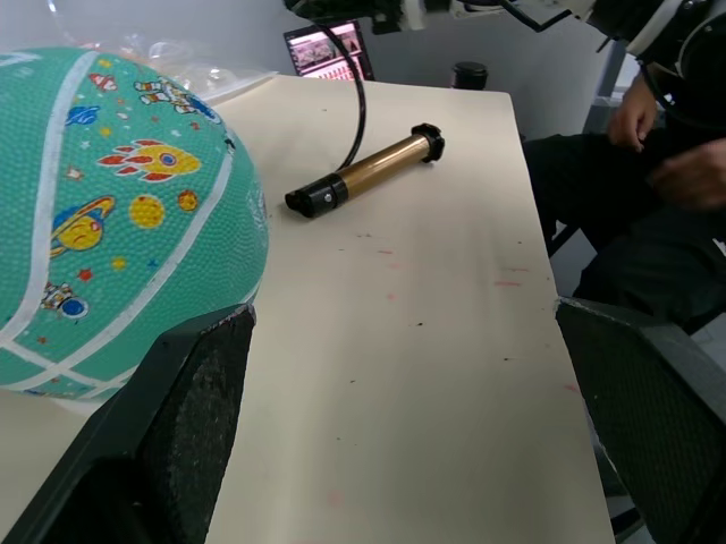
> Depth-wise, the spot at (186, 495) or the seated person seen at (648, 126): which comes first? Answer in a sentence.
That's the spot at (186, 495).
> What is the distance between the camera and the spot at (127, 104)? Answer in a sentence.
It's roughly 0.170 m from the lens.
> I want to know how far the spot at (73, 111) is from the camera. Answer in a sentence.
It's roughly 0.157 m from the lens.
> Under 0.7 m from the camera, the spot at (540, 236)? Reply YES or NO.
YES
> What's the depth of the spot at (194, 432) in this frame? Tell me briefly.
About 0.068 m.
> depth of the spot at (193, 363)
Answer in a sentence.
It's 0.069 m away.
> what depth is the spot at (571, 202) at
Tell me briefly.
0.902 m.
